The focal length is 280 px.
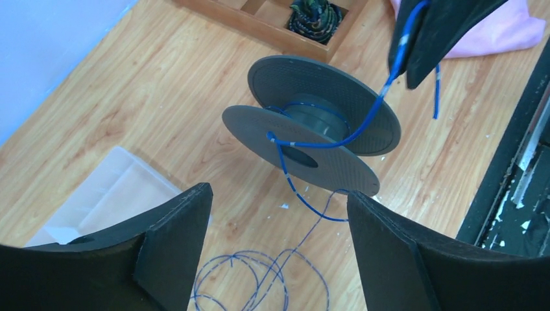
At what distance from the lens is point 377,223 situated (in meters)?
0.102

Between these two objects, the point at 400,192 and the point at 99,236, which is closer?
the point at 99,236

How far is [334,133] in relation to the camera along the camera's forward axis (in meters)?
0.310

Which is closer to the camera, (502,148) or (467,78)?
(502,148)

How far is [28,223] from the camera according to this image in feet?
1.445

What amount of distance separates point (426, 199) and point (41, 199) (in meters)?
0.603

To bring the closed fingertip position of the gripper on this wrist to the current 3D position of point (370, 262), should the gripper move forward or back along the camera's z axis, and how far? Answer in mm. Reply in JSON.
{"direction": "back", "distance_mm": 38}

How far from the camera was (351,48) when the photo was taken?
493mm

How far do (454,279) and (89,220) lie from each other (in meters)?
0.506

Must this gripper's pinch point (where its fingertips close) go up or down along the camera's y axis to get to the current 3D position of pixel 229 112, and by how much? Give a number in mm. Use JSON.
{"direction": "up", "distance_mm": 67}

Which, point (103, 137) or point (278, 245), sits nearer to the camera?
point (278, 245)

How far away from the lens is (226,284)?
1.284 feet

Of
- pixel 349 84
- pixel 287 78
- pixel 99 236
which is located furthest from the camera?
pixel 287 78

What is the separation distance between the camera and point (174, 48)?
522 millimetres

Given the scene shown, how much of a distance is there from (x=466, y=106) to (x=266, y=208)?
14.01 inches

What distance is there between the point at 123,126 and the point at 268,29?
29.8cm

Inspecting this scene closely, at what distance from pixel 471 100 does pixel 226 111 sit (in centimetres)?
39.7

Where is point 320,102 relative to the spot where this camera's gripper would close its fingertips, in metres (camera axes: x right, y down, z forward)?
(0.045, -0.079, 0.157)

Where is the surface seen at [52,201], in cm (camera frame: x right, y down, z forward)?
(-36.9, 6.9, 44.9)

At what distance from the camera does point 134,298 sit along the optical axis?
74mm

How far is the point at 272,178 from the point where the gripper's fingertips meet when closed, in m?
0.284

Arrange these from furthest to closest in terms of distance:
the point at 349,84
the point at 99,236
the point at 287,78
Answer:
the point at 287,78
the point at 349,84
the point at 99,236

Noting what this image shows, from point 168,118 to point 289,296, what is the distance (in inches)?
13.44

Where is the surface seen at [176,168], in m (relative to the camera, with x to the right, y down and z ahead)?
(-0.167, 0.017, 0.449)

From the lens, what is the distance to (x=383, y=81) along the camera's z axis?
46.9 cm

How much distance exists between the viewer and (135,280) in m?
0.075

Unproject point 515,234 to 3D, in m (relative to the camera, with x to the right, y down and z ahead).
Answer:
(0.324, 0.105, 0.381)
